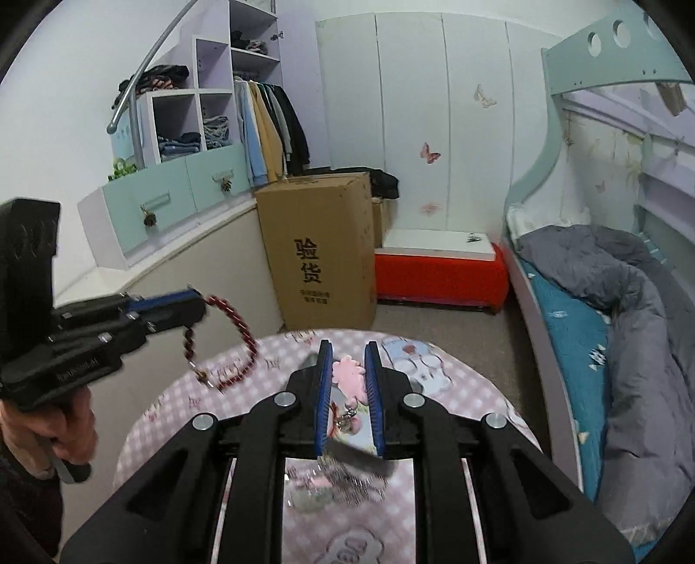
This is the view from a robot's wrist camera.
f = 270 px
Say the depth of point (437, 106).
around 1.239 metres

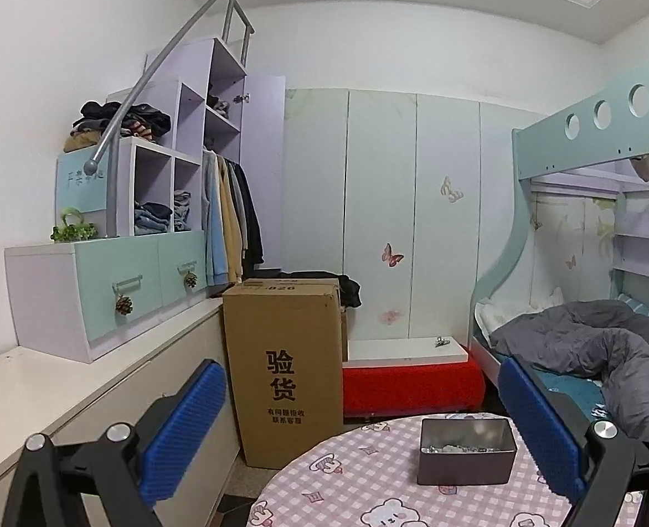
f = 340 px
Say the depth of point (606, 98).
around 0.864 metres

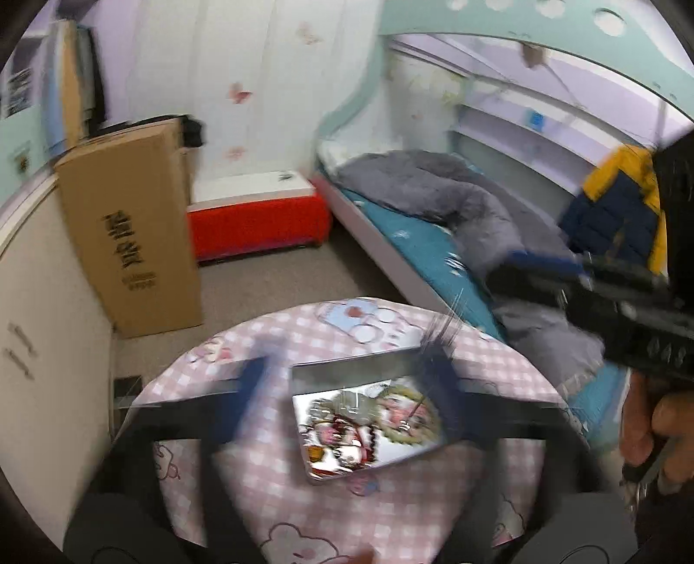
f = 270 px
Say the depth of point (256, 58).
around 1.029 metres

